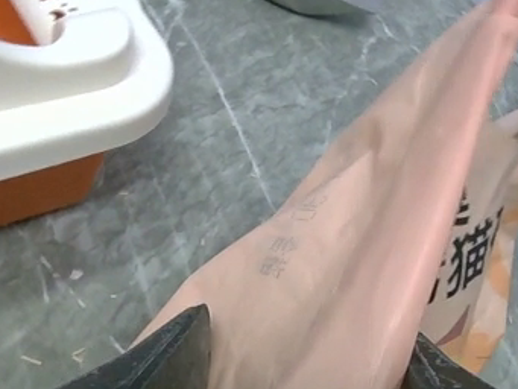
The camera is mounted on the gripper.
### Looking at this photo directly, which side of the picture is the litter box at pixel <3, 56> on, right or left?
left

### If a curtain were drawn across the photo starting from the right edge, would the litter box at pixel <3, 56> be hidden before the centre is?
no

